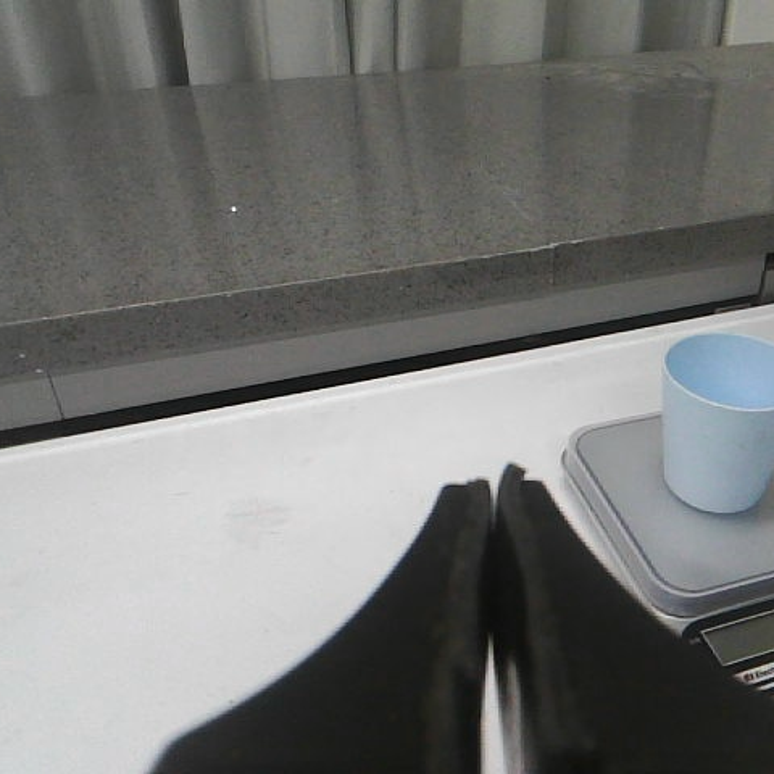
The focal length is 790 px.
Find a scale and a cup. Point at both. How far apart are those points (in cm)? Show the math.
Scale: pixel (750, 539), depth ≈ 43.7 cm
Cup: pixel (728, 418), depth ≈ 41.2 cm
Difference in the image plane ≈ 7.1 cm
Depth difference = 43.7 − 41.2 = 2.5 cm
Distance = √(difference in the image plane² + depth difference²) = √(7.1² + 2.5²) = 7.5 cm
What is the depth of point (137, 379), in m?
0.575
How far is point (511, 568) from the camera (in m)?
0.100
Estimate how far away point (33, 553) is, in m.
0.477
